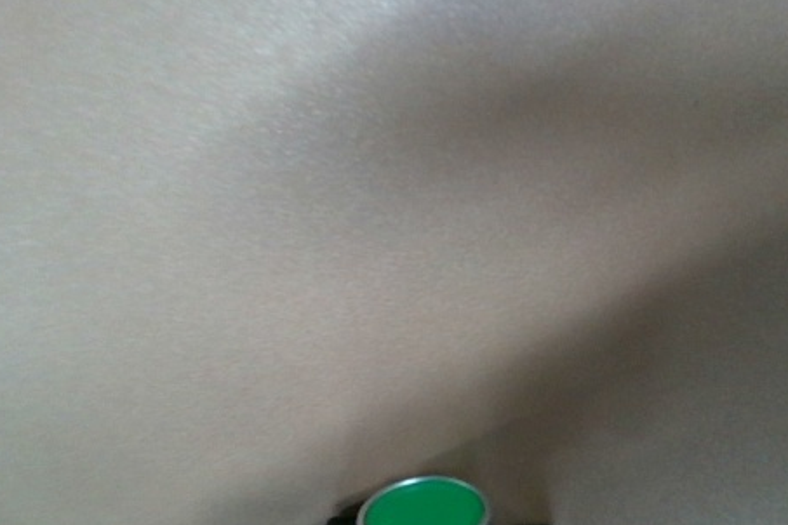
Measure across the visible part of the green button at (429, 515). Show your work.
True size ≈ 2.5 cm
Endpoints: (366, 515), (484, 515)
Size in pixels = 484 - 366 = 118 px
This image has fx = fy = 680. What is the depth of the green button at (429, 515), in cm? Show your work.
Depth = focal length * true size / size in pixels = 680 * 2.5 / 118 = 14.4 cm
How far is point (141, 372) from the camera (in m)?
0.146
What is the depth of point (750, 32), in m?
0.115
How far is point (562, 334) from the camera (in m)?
0.136
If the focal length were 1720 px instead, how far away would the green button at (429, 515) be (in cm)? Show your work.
Depth = focal length * true size / size in pixels = 1720 * 2.5 / 118 = 36.4 cm
